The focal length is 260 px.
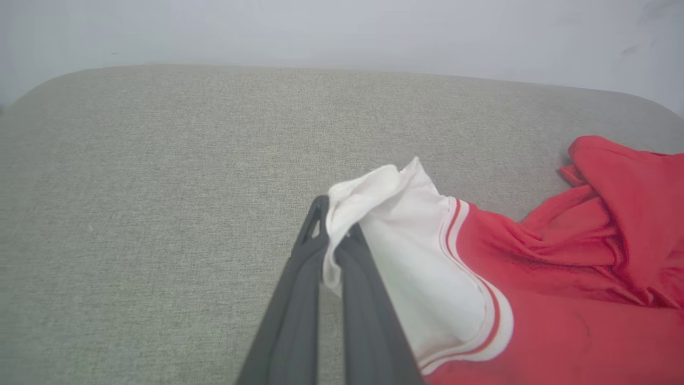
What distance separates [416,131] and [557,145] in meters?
0.182

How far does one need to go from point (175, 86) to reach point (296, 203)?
9.52 inches

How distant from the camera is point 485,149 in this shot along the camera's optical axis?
292 millimetres

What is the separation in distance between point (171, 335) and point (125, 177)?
0.149 meters

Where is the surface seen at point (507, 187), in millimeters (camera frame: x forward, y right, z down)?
(260, 170, 4)

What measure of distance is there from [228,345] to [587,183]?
1.146 feet

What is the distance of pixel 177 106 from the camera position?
0.966ft

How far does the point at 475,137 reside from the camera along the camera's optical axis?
304 mm

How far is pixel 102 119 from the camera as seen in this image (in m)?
0.274

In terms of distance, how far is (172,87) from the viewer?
322 millimetres

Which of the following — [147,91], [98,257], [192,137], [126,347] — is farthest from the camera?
[147,91]

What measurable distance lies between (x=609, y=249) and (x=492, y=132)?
0.165 metres

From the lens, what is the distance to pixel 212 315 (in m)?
0.172

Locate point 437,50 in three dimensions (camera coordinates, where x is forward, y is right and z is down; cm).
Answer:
(53.7, 20.3, -27.9)

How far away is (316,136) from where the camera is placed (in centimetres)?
28.0

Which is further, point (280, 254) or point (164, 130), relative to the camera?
point (164, 130)

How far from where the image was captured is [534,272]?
0.655ft

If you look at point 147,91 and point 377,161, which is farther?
point 147,91

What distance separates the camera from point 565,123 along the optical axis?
1.148 ft

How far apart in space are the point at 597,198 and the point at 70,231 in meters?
0.453

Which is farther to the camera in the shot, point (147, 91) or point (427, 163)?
point (147, 91)

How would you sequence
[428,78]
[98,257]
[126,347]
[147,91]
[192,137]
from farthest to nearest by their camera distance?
[428,78] > [147,91] > [192,137] > [98,257] > [126,347]

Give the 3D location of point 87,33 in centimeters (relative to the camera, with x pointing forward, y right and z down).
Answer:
(45.0, -46.3, -27.7)
